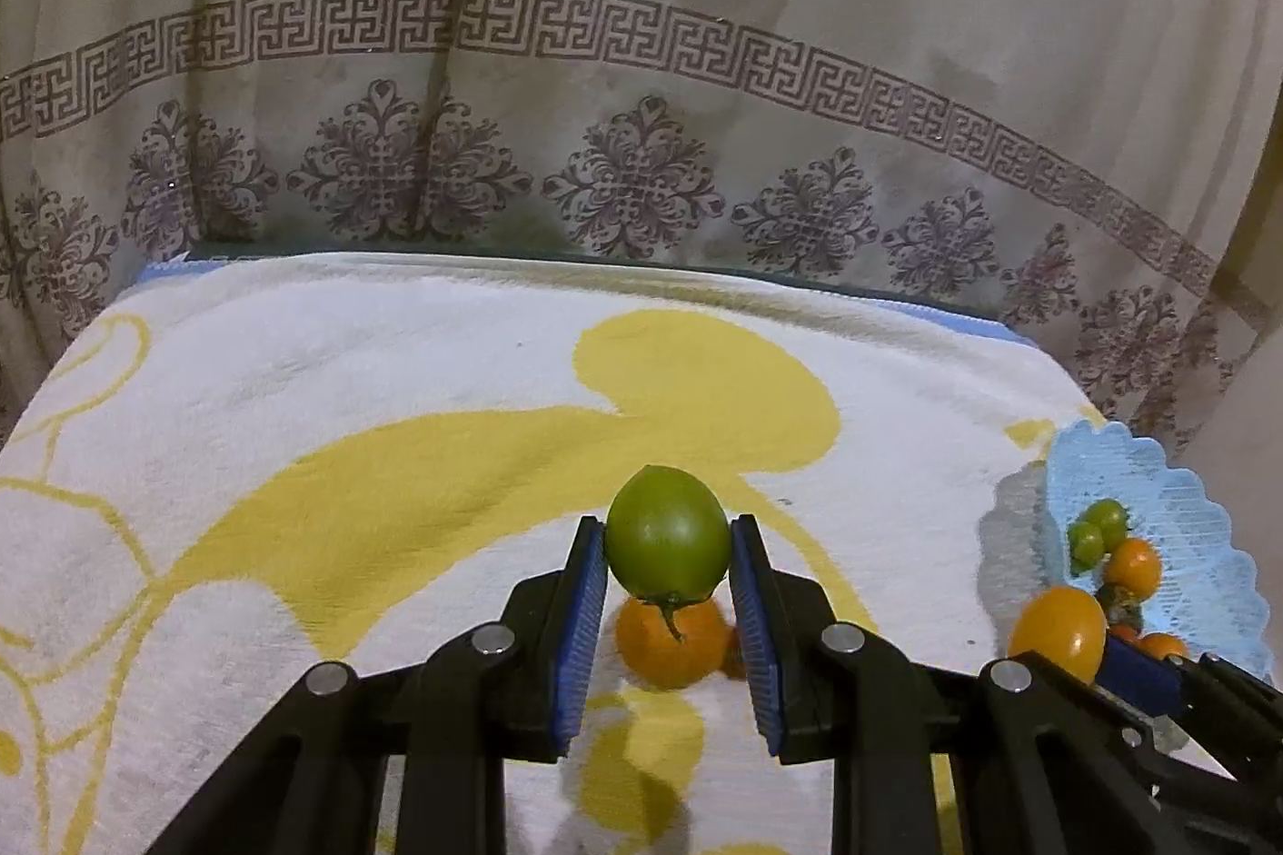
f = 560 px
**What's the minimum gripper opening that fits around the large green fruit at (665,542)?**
About 2.9 cm.

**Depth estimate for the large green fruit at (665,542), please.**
About 11.1 cm.

